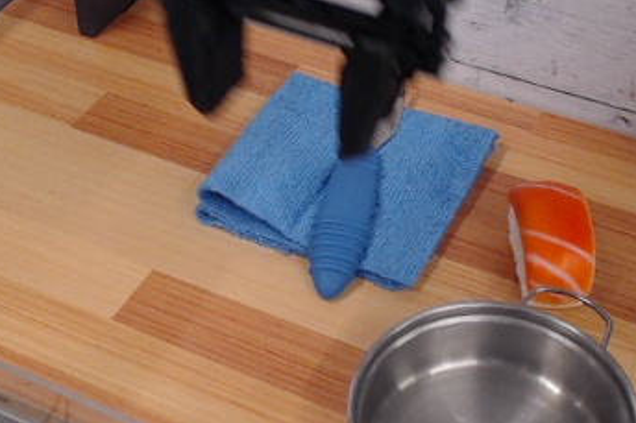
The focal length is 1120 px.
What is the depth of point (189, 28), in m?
0.353
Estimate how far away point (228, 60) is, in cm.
37.7
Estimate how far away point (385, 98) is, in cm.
34.0
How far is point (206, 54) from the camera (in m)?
0.359
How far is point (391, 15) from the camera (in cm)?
33.1
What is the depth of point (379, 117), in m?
0.347
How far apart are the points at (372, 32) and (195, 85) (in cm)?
7.1
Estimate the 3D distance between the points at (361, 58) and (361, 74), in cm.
0.6
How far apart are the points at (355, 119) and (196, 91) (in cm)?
5.8
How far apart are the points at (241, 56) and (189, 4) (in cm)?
4.4
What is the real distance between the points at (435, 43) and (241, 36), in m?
0.079
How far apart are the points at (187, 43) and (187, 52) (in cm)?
0.4
